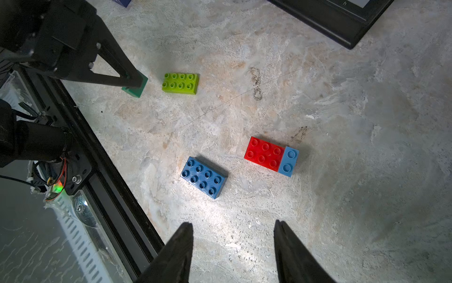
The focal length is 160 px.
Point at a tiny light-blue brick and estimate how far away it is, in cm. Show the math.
Location: (206, 179)
Endpoints: (184, 166), (221, 189)
Size in the image = √((221 - 184)² + (189 - 166)²) = 44 px
Actual size ≈ 6.3 cm
Depth = focal length · actual size / size in the image = 160 · 6.3 / 44 = 22.9 cm
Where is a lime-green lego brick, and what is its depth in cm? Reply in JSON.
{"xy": [178, 83], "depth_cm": 27.3}
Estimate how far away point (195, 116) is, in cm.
26.2
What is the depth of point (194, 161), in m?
0.233
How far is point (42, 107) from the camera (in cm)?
35.4
